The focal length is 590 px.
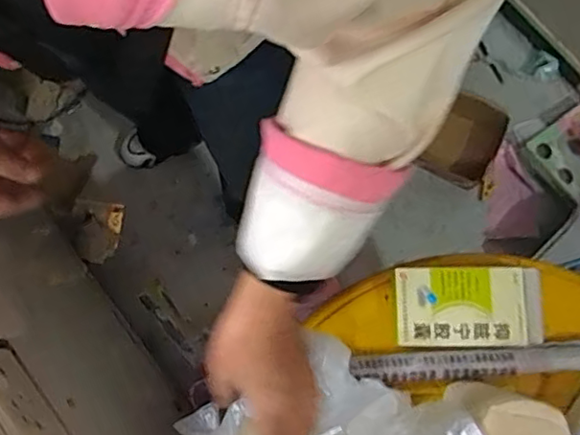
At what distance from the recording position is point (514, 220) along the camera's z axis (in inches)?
53.10

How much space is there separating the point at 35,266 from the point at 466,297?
92.8cm

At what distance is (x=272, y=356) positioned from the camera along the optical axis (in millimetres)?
436

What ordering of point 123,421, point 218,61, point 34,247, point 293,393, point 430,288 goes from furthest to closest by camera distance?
point 34,247 → point 123,421 → point 430,288 → point 218,61 → point 293,393

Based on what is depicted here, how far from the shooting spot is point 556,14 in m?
1.347

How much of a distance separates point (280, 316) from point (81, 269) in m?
0.970

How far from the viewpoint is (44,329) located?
118.0cm

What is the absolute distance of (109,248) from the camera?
4.316 ft

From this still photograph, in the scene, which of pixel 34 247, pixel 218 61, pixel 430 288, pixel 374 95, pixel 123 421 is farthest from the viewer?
pixel 34 247

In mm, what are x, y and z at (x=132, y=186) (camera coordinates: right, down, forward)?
(-372, -73, 1354)

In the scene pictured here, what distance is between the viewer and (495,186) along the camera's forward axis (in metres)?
1.377

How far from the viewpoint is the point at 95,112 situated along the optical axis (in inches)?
53.39

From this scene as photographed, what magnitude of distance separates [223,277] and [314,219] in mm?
966

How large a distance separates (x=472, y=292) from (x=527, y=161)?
0.780 m

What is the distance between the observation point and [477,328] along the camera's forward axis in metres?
0.682

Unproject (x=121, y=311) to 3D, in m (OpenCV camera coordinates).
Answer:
(-0.379, 0.211, 1.279)

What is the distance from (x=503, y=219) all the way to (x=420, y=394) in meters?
0.766

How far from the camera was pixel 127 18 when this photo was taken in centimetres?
26.8

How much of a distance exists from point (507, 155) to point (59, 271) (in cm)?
103.3

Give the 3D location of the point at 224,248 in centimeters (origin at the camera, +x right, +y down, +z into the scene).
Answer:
(-15.2, 7.1, 132.8)

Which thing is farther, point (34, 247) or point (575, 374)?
point (34, 247)

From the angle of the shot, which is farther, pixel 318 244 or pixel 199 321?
pixel 199 321

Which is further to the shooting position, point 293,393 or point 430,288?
point 430,288
